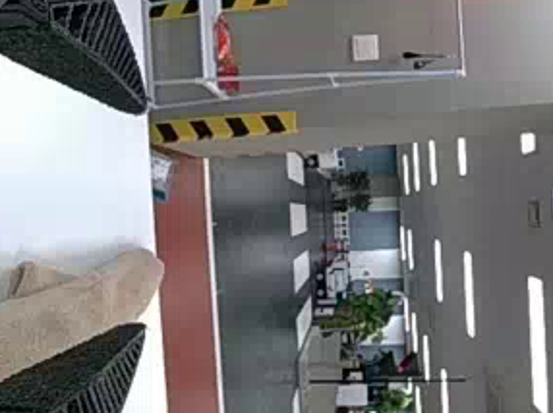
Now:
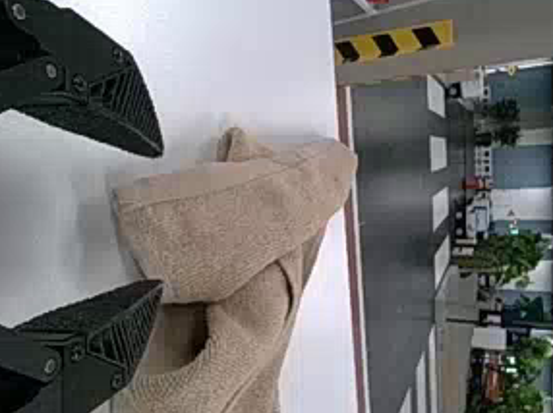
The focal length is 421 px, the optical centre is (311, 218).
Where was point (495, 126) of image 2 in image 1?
[351, 193]
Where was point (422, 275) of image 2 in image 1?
[284, 336]
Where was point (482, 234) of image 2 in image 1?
[341, 294]
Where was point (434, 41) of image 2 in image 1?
[280, 127]
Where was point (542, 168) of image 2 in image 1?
[390, 232]
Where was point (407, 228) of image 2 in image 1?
[268, 291]
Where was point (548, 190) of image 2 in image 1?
[396, 251]
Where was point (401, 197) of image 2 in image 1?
[262, 262]
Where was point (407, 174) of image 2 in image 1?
[267, 240]
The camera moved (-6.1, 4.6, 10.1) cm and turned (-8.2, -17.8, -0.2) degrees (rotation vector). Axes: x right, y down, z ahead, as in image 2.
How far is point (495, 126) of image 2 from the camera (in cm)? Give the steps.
In image 1: (351, 193)
Lens distortion: small
Without the rotation = (351, 193) rotated by (8.2, 17.8, 0.2) degrees = (494, 127)
Disparity in x = 494 - 495 = -1 px, too small to triangulate
Depth by eye ≈ 1011.9 cm
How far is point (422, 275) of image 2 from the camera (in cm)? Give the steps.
In image 1: (284, 336)
Lens distortion: small
Without the rotation = (284, 336) rotated by (8.2, 17.8, 0.2) degrees = (416, 275)
Disparity in x = 416 - 422 = -6 px, too small to triangulate
Depth by eye ≈ 567.8 cm
